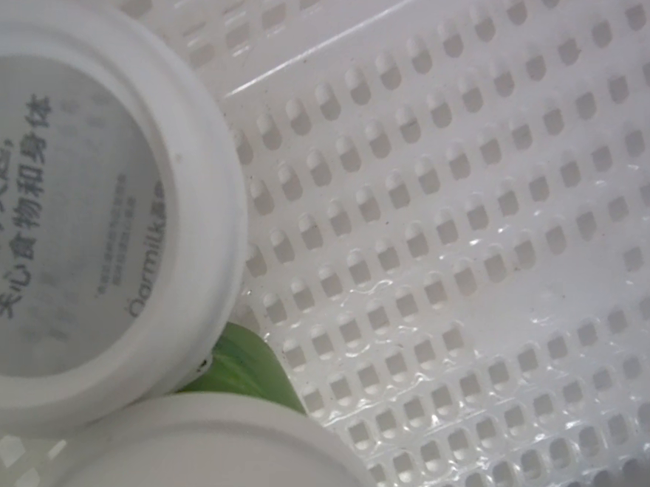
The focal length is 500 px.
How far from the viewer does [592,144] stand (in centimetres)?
17.3

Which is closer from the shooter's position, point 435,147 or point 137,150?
point 137,150

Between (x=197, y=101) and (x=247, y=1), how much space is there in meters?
0.061

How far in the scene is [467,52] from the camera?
0.164 metres

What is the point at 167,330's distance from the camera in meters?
0.077

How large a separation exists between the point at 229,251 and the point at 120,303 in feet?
0.066

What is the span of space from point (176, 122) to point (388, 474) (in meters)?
0.136

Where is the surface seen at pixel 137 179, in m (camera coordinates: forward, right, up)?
(0.076, -0.030, 0.010)

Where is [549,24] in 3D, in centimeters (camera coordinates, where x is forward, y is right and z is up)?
(16.8, 6.0, 5.6)

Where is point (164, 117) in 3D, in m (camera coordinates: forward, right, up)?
(0.075, -0.025, 0.018)

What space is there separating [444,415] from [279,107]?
106 millimetres

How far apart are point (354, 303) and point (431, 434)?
0.049 metres

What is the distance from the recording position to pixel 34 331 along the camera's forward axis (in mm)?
74

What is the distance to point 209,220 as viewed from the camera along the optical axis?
7.9 cm

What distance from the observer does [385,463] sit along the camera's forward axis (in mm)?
167

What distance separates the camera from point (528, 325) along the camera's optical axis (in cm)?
17.3

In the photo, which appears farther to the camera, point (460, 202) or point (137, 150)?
point (460, 202)

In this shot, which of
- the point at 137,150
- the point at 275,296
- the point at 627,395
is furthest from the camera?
the point at 627,395

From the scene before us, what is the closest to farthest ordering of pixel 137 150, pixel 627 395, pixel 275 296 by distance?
pixel 137 150 < pixel 275 296 < pixel 627 395

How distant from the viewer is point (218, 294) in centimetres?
8.1

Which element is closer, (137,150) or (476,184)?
(137,150)

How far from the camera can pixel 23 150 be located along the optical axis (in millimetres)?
73
